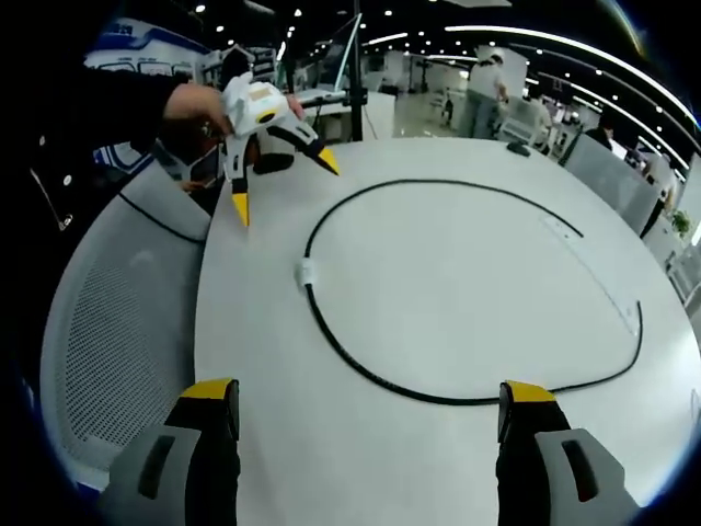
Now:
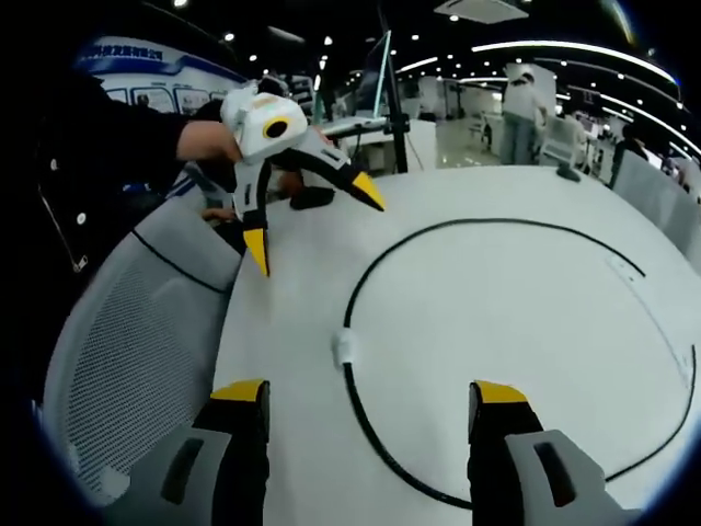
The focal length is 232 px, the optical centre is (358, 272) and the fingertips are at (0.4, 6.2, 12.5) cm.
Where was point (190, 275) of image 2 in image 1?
[170, 229]
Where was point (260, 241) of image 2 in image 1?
[244, 202]
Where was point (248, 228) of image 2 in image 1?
[235, 192]
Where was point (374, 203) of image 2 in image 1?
[331, 169]
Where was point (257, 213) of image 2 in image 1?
[243, 180]
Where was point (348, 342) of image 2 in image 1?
[308, 268]
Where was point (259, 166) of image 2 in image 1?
[245, 140]
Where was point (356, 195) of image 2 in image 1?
[319, 163]
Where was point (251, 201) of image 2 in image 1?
[238, 169]
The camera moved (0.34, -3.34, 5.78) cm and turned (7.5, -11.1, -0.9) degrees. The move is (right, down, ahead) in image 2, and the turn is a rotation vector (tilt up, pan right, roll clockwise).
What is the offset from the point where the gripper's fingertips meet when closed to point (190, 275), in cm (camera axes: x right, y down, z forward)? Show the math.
In image 1: (170, 229)
Lens distortion: too large to triangulate
Depth by eye ≈ 24.8 cm
Right of the camera ≈ -22.2 cm
Down from the camera ≈ 0.5 cm
From the fingertips = (right, down, depth) - fingertips = (-22.2, 0.5, 24.8) - (0.4, 6.2, 12.5) = (-22.6, -5.7, 12.3) cm
Would the fingertips close on that exact spot? no
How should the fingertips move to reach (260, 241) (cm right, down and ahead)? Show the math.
In image 1: (244, 202)
Lens distortion: too large to triangulate
Depth by eye ≈ 20.8 cm
Right of the camera ≈ -9.5 cm
Down from the camera ≈ -2.9 cm
From the fingertips = (right, down, depth) - fingertips = (-9.5, -2.9, 20.8) - (0.4, 6.2, 12.5) = (-9.9, -9.1, 8.3) cm
Would the fingertips close on that exact spot? no
